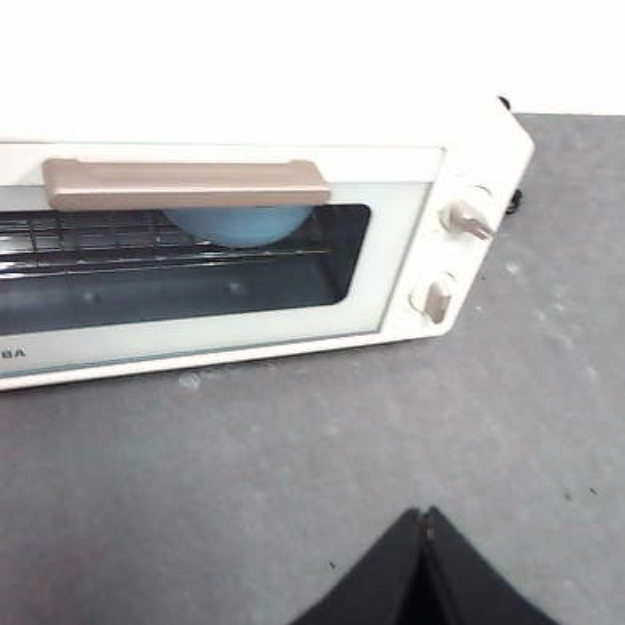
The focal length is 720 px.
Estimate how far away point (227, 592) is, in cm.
42.6
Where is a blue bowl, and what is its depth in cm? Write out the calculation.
Position in the image: (234, 227)
Edge pixels: (180, 228), (300, 226)
Apparent size = √((300 - 180)² + (228 - 226)²) = 120 px
Real size ≈ 7.1 cm
Depth = focal length · real size / apparent size = 720 · 7.1 / 120 = 42.6 cm
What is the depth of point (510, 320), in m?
0.660
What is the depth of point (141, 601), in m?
0.409
